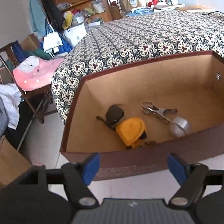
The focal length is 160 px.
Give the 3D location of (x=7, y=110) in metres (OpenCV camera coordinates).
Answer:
(-0.982, -0.023, 1.224)

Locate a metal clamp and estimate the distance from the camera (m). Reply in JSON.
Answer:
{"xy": [159, 111], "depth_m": 0.330}

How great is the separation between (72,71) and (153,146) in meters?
0.331

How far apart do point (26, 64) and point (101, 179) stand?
1573 mm

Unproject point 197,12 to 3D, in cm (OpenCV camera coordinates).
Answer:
(48.4, -61.5, 69.8)

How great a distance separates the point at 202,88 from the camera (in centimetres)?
35.2

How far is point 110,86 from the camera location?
369 millimetres

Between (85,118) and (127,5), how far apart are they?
1.664 metres

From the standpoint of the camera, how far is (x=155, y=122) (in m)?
0.327

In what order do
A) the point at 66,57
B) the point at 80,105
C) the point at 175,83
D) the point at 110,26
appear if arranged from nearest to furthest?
1. the point at 80,105
2. the point at 175,83
3. the point at 66,57
4. the point at 110,26

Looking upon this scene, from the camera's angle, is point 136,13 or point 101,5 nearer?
point 136,13

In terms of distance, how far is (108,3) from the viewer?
2731mm

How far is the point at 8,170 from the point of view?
90.7 centimetres

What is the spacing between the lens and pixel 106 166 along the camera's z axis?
0.212 m

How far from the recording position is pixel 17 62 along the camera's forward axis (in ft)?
4.705

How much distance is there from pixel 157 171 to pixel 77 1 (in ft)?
11.930

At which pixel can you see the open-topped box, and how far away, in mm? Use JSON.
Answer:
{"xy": [150, 158], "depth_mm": 197}

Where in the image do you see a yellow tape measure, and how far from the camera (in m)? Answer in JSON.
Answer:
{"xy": [132, 132], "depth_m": 0.300}

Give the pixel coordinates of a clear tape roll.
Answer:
(181, 127)

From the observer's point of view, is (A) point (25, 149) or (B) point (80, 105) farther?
(A) point (25, 149)

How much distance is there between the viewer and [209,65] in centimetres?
31.0
